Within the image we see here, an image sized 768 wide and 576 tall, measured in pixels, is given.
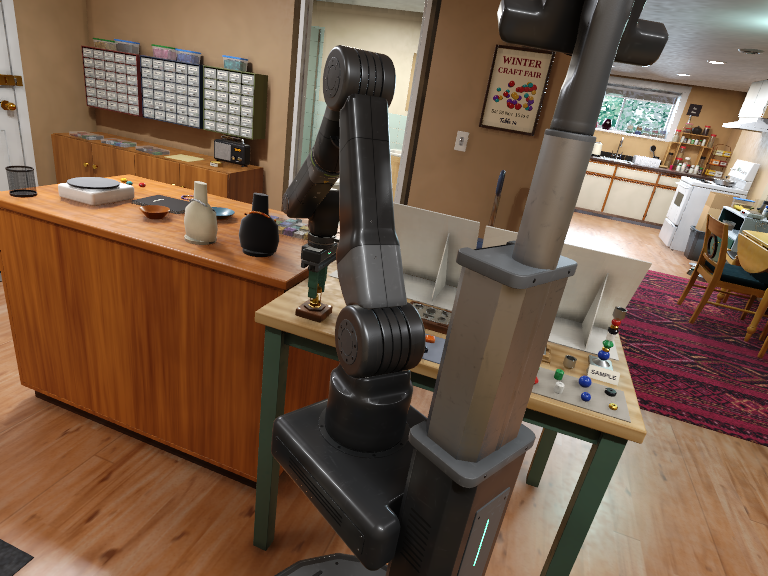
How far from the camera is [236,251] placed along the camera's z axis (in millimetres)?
1511

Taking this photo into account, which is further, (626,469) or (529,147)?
(529,147)

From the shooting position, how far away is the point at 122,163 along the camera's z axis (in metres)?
3.302

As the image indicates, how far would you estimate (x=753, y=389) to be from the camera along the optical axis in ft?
9.975

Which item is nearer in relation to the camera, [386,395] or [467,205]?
[386,395]

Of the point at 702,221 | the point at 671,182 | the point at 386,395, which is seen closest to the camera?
the point at 386,395

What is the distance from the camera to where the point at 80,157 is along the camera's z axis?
11.190ft

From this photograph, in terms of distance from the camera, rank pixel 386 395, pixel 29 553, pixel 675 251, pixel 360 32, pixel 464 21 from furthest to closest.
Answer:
pixel 675 251
pixel 360 32
pixel 464 21
pixel 29 553
pixel 386 395

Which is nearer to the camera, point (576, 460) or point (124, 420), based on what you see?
point (124, 420)

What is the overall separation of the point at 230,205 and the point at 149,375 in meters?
0.755

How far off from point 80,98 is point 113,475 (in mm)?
3177

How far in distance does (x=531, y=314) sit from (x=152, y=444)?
1.809m

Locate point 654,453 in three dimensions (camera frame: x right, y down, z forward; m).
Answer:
(1.315, 0.805, 2.292)

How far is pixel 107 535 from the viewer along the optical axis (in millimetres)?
1500

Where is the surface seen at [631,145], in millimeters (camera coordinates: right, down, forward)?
(4140, -2384, 7884)

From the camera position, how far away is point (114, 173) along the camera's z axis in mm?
3355

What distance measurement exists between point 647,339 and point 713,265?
0.975 meters

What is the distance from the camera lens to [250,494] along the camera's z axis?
5.658 feet

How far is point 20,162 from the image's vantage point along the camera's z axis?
131.03 inches

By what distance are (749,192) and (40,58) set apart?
746.1 cm

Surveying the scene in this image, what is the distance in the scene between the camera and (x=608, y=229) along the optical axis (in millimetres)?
7069

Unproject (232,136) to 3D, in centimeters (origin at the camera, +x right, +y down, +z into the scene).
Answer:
(-105.9, -105.9, 329.3)

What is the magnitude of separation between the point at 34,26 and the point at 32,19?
41 millimetres
